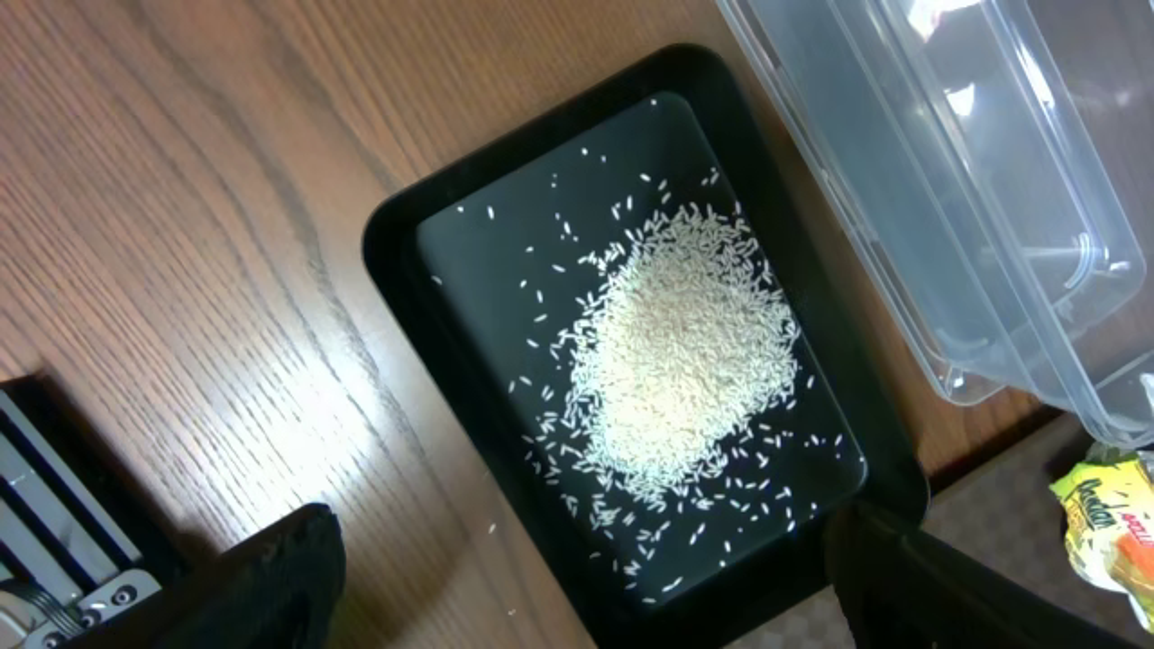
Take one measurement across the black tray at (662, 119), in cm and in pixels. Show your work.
True span ≈ 29.0 cm
Edges: (524, 127), (787, 606)
Apparent span = sqrt((787 - 524)^2 + (606 - 127)^2) = 546 px
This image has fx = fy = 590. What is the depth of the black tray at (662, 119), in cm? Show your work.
Depth = focal length * true span / apparent span = 590 * 29.0 / 546 = 31.3 cm
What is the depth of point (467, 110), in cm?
29.3
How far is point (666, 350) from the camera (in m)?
0.313
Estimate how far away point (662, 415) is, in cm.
31.7
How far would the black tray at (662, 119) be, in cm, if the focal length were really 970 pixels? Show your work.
Depth = focal length * true span / apparent span = 970 * 29.0 / 546 = 51.5 cm
